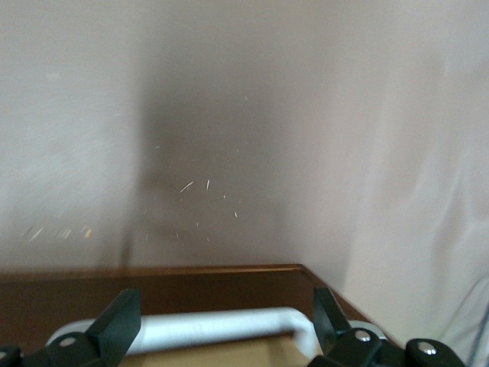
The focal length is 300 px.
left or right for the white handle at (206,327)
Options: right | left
left
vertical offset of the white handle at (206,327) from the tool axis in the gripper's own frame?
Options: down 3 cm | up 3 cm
down 3 cm
